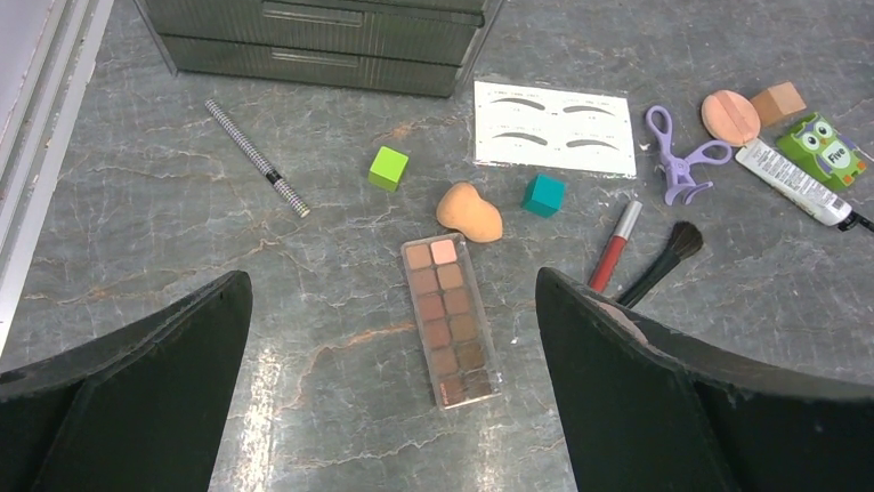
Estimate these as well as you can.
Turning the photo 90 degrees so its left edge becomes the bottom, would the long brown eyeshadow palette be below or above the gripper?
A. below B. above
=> B
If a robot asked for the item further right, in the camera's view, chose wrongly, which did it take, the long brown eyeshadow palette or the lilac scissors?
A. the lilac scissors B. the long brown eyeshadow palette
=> B
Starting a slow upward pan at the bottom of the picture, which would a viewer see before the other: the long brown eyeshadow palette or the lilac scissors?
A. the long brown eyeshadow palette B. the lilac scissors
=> A
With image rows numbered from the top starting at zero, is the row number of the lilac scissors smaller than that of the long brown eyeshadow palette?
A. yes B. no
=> A
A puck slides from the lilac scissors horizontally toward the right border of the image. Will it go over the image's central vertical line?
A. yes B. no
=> B
